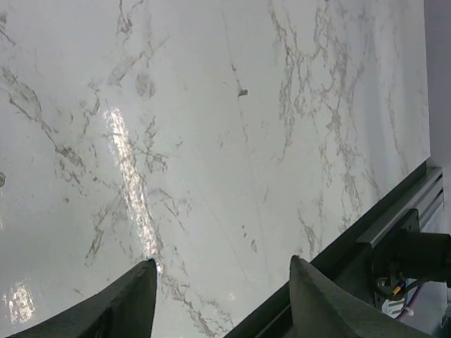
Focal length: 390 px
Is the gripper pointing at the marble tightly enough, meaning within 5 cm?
Yes.
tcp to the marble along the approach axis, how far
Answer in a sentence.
Ignoring sideways offset, the marble is ahead of the fingertips along the tool axis by 12.2 cm.
